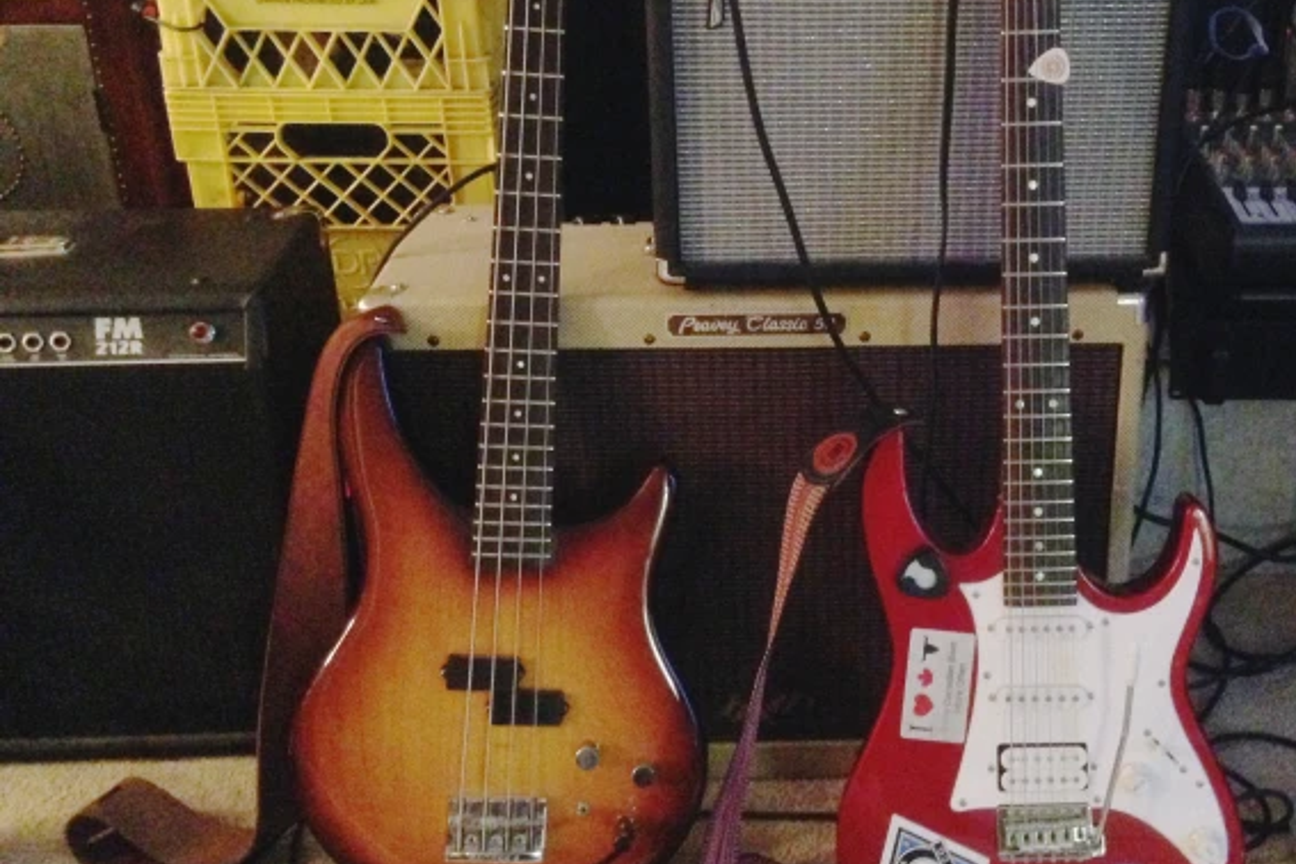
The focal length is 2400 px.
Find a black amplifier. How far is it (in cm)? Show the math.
Location: (888, 35)
Edges: (650, 35), (1180, 40)
Size in the image = √((1180 - 650)² + (40 - 35)²) = 530 px
Actual size ≈ 38.3 cm
Distance from the camera = focal length · actual size / size in the image = 2400 · 38.3 / 530 = 173.4 cm
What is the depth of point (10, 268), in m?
1.848
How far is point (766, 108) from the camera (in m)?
1.749
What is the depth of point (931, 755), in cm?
175.6
